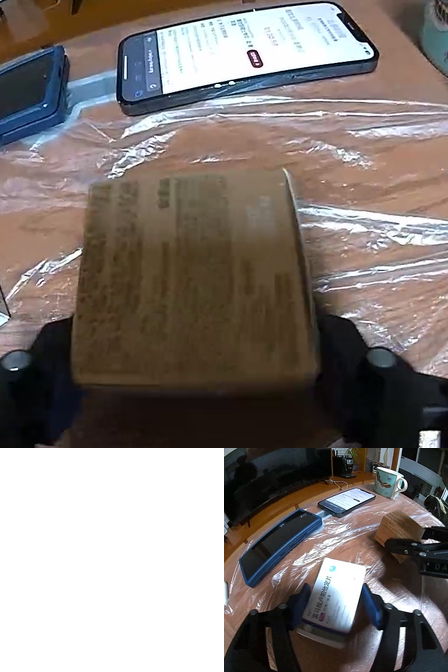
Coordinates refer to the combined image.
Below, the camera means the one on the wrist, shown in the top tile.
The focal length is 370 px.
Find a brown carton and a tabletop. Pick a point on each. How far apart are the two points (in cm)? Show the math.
Brown carton: pixel (193, 276), depth ≈ 8.6 cm
Tabletop: pixel (428, 180), depth ≈ 13.9 cm
Difference in the image plane ≈ 10.4 cm
Depth difference = 13.9 - 8.6 = 5.3 cm
Straight-line distance = √(difference in the image plane² + depth difference²) = √(10.4² + 5.3²) = 11.7 cm
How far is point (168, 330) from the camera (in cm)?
7.9
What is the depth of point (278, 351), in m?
0.076
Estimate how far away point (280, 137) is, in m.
0.162
